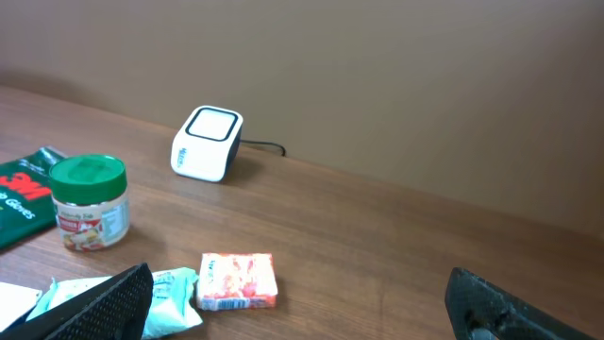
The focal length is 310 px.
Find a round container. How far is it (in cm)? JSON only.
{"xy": [89, 183], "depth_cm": 28.9}
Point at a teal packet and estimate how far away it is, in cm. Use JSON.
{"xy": [173, 316], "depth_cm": 23.6}
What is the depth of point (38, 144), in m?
0.50
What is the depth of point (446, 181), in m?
0.60
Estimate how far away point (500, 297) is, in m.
0.07
